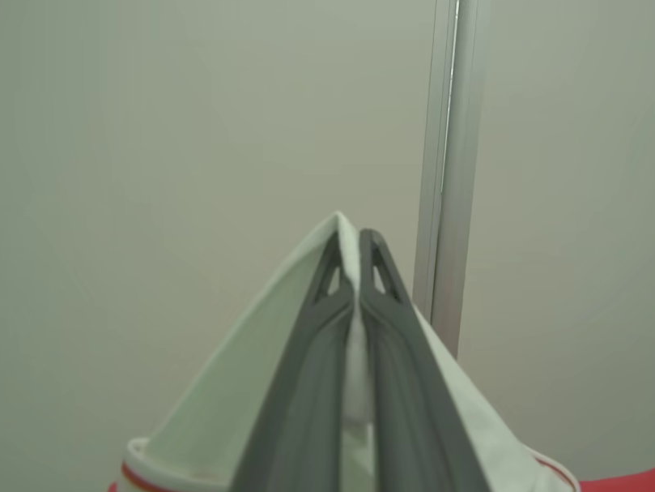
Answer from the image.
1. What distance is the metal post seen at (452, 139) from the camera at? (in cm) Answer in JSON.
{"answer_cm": 48.9}
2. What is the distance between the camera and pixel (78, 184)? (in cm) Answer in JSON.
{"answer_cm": 41.9}
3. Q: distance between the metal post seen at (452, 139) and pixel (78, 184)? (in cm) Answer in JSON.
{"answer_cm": 42.4}
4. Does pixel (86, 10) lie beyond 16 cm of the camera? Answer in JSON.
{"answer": true}
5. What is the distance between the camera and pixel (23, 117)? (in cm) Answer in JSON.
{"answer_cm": 39.5}
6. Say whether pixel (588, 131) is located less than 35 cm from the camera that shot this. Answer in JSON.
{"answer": false}
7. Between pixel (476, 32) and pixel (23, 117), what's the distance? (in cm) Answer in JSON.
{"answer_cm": 50.6}
